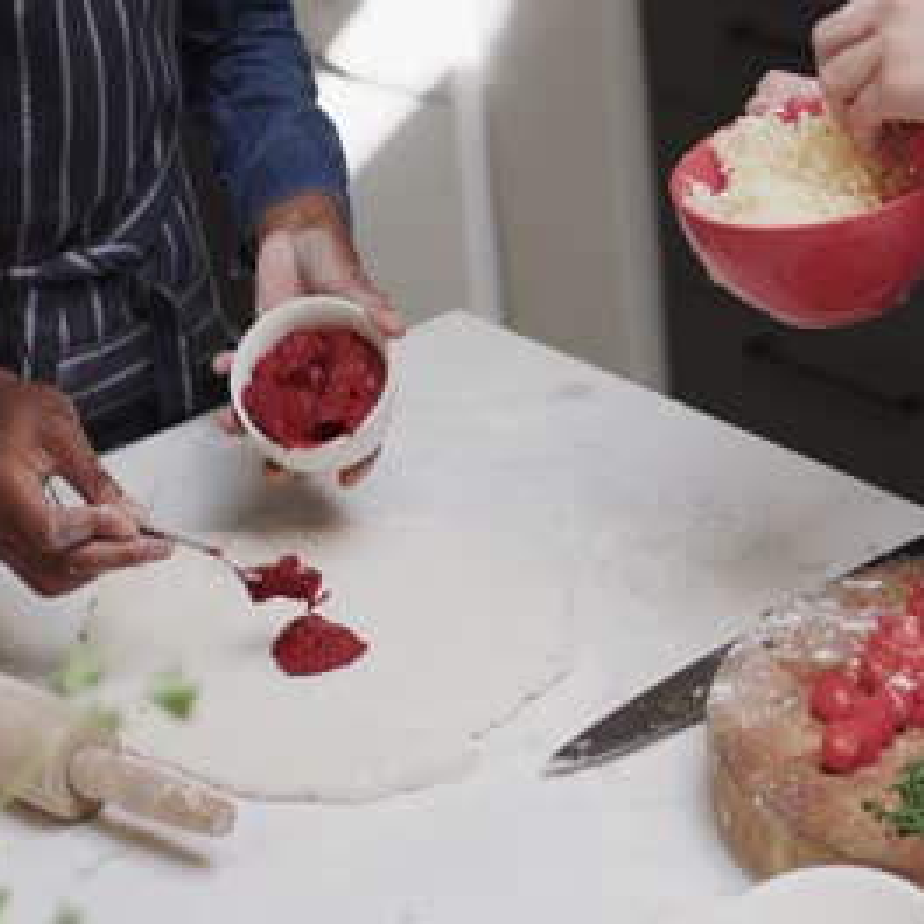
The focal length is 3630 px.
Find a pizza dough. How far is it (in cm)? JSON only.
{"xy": [362, 708], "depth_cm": 240.1}
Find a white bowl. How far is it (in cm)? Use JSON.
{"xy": [281, 330], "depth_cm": 259.6}
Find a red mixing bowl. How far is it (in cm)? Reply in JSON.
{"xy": [831, 246], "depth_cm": 228.8}
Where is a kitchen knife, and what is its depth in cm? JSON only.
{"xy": [698, 673], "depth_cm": 236.1}
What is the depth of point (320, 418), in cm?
256.4
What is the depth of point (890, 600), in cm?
234.2
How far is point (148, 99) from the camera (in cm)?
284.1
